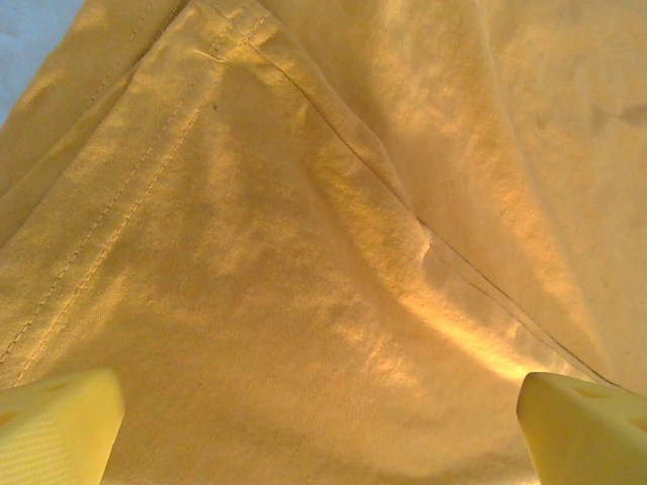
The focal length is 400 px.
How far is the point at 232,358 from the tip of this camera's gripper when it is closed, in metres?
0.051

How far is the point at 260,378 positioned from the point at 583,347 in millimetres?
183

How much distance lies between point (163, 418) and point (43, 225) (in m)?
0.069

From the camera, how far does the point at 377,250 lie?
0.161 metres

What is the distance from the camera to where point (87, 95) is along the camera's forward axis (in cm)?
12.0

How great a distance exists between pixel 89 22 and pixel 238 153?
0.192 feet

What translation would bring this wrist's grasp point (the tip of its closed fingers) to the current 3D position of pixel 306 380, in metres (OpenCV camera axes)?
(-0.004, 0.015, 0.053)

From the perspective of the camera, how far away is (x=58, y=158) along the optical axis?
11.5cm

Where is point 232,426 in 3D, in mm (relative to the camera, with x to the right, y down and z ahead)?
(-29, 61, 134)

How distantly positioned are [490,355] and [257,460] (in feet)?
0.379

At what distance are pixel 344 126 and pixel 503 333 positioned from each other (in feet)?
0.406

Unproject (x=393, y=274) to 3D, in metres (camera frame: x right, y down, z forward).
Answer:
(0.032, 0.012, 0.164)

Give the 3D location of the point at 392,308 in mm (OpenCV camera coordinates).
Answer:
(31, 26, 163)

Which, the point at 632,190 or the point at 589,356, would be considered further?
the point at 632,190

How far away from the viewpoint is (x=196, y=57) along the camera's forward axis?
13.4 cm

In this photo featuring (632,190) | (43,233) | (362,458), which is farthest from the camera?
(632,190)

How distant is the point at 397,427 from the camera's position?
16.3cm

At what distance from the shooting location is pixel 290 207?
0.479 feet

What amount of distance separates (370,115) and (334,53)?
28 millimetres

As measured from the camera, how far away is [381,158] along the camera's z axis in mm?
164

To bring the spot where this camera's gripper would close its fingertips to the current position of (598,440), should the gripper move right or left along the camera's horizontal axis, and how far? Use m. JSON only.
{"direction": "right", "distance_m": 0.049}

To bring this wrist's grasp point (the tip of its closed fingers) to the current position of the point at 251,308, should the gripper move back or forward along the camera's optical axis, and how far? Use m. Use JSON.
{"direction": "forward", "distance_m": 0.045}

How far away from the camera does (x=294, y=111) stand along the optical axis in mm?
147

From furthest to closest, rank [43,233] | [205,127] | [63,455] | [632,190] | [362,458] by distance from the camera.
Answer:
[632,190] → [362,458] → [205,127] → [43,233] → [63,455]

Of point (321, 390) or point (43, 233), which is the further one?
point (321, 390)

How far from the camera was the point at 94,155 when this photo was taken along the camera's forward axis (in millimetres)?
120

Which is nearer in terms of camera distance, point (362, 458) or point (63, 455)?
point (63, 455)
